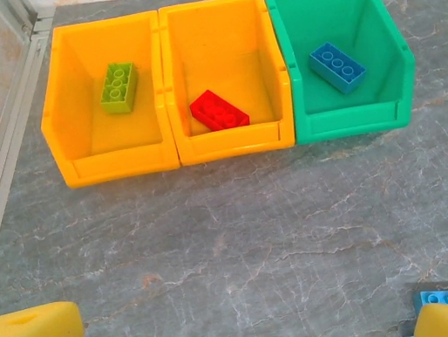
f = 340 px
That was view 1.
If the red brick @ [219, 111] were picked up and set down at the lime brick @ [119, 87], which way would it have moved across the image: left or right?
left
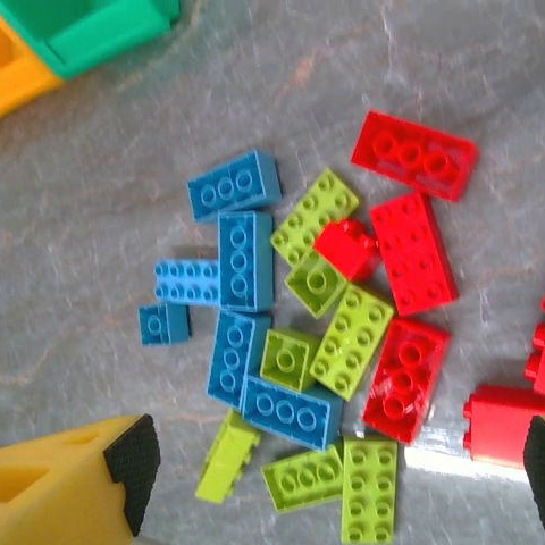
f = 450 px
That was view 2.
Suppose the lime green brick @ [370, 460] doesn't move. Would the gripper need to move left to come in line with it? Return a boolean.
False
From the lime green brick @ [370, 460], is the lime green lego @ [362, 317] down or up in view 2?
up
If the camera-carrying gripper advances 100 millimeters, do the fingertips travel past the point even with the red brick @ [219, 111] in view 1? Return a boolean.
False
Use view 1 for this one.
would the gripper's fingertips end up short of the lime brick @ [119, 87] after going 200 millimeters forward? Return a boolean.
True
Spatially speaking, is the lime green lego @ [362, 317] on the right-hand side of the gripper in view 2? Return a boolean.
True
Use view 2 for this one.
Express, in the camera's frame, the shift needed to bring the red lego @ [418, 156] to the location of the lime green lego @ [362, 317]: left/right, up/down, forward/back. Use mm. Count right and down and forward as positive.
[-30, +90, +17]
